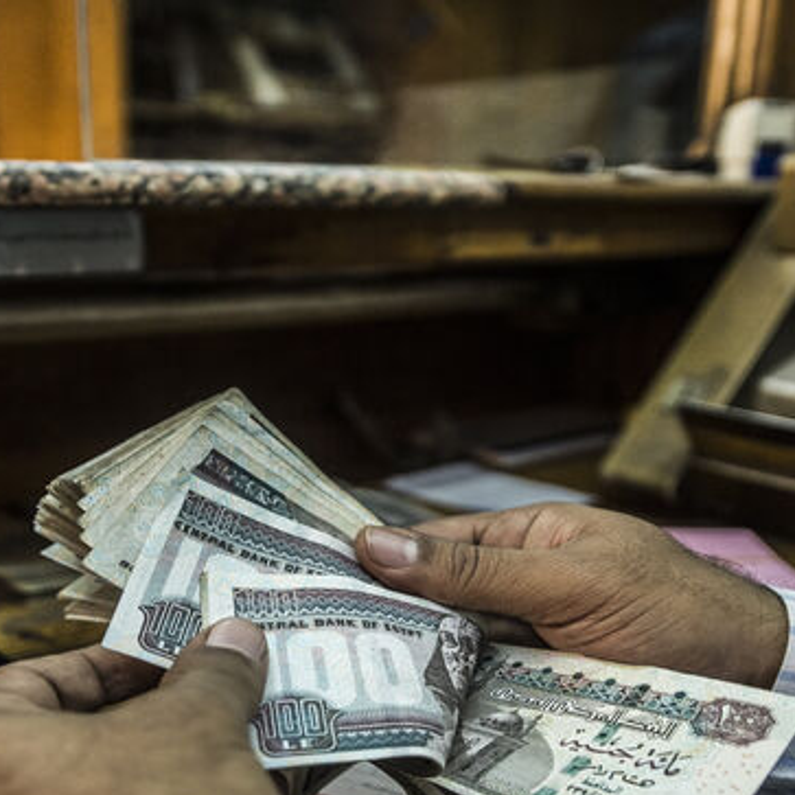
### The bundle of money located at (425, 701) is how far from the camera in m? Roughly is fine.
0.34

